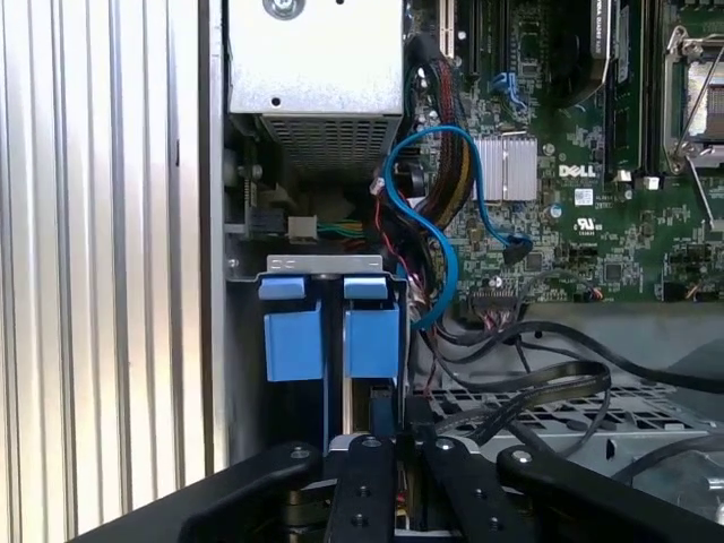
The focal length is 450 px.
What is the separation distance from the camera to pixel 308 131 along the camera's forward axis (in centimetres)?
18.0

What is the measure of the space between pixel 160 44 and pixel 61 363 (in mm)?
243

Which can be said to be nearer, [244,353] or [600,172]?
[244,353]

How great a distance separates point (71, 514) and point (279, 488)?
0.329 metres

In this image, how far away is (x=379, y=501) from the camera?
0.288 ft

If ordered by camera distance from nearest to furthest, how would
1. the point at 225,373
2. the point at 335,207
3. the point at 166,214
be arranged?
the point at 225,373, the point at 335,207, the point at 166,214

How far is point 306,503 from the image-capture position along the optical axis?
10.4 cm

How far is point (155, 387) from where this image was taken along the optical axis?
1.077 ft

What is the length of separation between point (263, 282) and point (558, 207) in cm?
22.2

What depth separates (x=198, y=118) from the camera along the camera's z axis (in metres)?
0.323

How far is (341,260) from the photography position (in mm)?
170

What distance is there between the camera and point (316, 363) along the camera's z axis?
0.172 metres

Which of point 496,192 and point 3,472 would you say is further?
point 3,472

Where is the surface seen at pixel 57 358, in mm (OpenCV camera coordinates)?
(-224, 59, 323)

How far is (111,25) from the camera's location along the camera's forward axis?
316mm

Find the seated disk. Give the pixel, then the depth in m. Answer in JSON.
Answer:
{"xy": [371, 343], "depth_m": 0.172}

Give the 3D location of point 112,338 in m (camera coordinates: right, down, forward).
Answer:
(-0.183, 0.045, 0.325)

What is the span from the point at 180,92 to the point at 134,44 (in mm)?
46
